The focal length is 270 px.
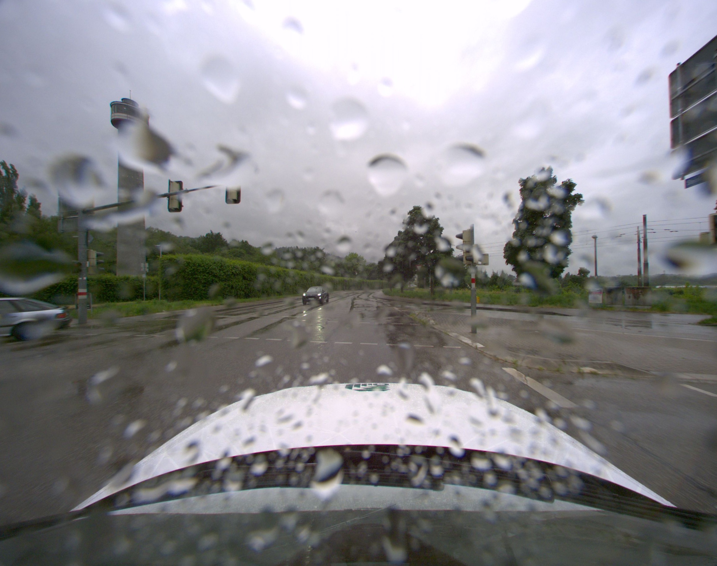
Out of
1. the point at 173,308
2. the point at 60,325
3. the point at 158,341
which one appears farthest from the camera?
the point at 173,308

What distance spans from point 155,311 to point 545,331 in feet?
64.1

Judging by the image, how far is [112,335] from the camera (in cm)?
889

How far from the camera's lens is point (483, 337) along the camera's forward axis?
7.53 m

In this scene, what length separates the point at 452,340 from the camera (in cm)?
731

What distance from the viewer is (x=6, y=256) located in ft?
203

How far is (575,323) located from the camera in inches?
422

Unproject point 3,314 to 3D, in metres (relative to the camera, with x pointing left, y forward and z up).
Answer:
(10.80, 8.04, -0.98)

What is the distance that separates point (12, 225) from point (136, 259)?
34.3 meters

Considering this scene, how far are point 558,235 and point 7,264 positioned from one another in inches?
4603

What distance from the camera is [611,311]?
48.6 feet

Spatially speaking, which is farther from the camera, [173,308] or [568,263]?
[568,263]

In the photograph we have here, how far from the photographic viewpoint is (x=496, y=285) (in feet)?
233

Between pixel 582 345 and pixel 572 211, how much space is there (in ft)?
53.6

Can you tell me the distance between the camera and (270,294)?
33.1 metres

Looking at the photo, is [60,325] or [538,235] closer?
[60,325]

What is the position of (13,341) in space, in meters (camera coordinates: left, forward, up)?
(10.80, 8.27, -1.83)

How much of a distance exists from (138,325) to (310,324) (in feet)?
38.5

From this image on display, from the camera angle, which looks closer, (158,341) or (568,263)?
(158,341)

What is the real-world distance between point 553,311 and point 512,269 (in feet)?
21.0

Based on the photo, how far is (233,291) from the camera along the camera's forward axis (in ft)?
85.6

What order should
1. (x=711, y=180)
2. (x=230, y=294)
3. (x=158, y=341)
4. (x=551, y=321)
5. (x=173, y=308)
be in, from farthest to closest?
(x=230, y=294)
(x=173, y=308)
(x=551, y=321)
(x=158, y=341)
(x=711, y=180)

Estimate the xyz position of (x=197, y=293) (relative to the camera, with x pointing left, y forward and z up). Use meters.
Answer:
(14.33, 23.17, -1.02)
